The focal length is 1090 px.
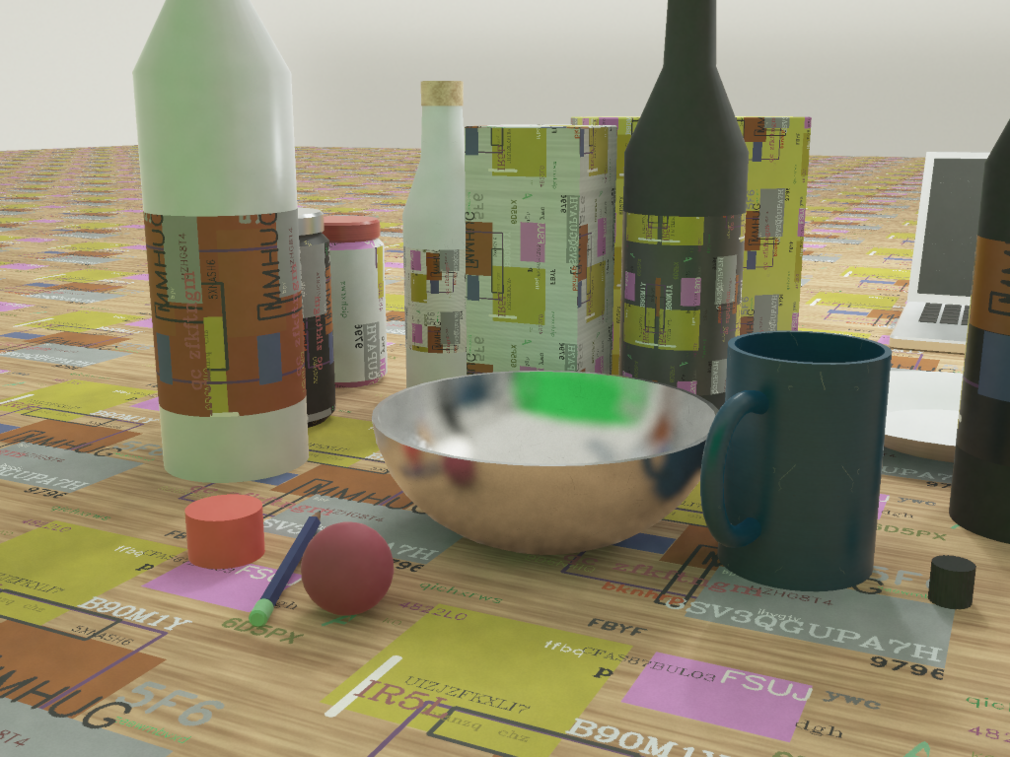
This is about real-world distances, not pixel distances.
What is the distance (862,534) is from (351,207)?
200.9cm

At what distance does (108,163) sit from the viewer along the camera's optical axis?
4.297 metres

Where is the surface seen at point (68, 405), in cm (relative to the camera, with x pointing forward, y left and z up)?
(80.5, 32.1, -2.0)

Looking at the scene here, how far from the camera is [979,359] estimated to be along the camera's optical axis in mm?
549

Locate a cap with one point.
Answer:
[952, 582]

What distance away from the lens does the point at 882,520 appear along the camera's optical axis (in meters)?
0.580

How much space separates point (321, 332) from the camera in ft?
2.420

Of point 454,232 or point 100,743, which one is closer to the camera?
point 100,743

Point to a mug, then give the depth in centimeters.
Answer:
(798,458), 48.1 centimeters

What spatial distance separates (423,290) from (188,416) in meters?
0.214

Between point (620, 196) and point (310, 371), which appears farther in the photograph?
point (620, 196)

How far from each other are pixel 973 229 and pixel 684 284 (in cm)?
65.2

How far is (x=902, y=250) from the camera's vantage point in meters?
1.664

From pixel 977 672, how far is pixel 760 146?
47.1cm

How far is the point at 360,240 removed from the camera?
0.831 meters

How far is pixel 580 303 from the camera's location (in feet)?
2.109

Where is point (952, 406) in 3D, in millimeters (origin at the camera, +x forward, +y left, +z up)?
(779, -319, -20)

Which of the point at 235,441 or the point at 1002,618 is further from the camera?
the point at 235,441

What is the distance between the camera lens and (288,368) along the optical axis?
0.646 meters
